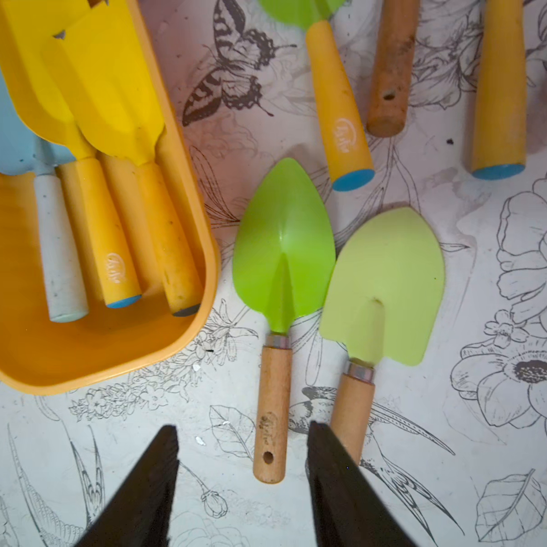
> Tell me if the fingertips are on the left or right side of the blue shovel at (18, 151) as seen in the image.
right
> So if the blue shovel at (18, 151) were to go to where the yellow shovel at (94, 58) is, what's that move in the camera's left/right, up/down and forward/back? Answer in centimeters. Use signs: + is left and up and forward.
(-7.0, 4.8, -2.7)
